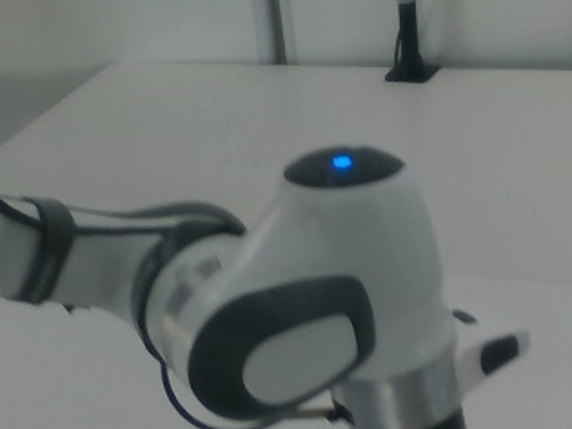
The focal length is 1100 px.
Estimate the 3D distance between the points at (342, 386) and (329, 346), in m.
0.076
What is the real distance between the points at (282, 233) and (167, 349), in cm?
9.5
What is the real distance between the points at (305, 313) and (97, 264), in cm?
14.9
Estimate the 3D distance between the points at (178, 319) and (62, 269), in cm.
9.1
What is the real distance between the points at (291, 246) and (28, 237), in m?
0.158
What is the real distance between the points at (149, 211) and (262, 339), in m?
0.152
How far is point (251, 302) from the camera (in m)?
0.605
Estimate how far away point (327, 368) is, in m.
0.621
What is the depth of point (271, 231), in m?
0.619
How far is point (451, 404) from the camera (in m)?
0.688
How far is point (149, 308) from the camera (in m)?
0.663
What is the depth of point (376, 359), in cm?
65.9
